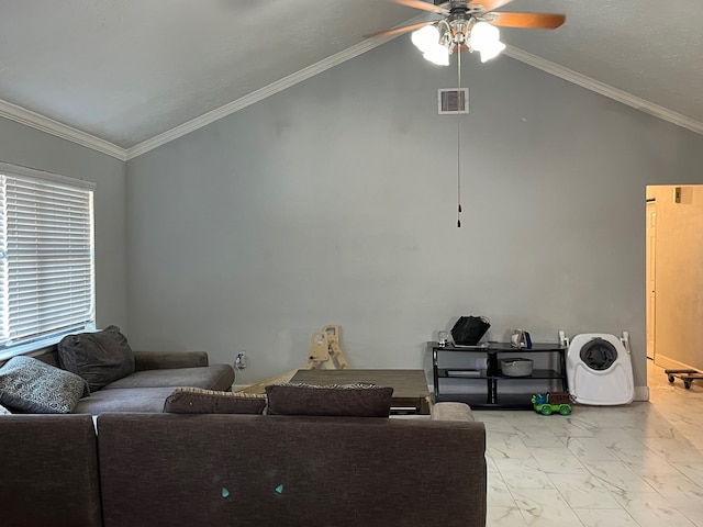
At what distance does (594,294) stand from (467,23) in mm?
3235

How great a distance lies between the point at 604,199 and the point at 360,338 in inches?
105

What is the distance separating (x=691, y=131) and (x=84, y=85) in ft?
17.0

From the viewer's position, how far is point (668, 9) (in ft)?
12.8

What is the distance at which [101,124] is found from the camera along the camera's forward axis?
4.80 m

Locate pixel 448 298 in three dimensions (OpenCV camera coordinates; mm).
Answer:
(932, 332, 5691)

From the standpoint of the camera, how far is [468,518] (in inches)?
101

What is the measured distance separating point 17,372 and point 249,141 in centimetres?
311

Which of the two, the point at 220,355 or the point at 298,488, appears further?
the point at 220,355

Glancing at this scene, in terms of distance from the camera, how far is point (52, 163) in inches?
174

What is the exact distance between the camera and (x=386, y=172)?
570 cm

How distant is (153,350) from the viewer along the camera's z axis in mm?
5785

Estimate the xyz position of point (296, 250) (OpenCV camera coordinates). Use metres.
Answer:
(-0.54, -0.12, 5.77)

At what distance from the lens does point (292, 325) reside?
577cm

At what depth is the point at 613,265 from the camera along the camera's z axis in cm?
562

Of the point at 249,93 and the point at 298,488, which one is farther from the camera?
the point at 249,93

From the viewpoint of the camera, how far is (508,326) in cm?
566

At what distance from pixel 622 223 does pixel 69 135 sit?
16.0 feet

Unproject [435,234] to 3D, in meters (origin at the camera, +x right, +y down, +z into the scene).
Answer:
(0.81, -0.28, 5.70)

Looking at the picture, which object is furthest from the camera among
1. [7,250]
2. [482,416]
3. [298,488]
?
[482,416]

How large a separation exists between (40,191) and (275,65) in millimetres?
2201

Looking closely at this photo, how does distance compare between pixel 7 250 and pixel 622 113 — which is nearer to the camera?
pixel 7 250

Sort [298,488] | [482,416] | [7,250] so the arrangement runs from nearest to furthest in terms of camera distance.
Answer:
[298,488], [7,250], [482,416]
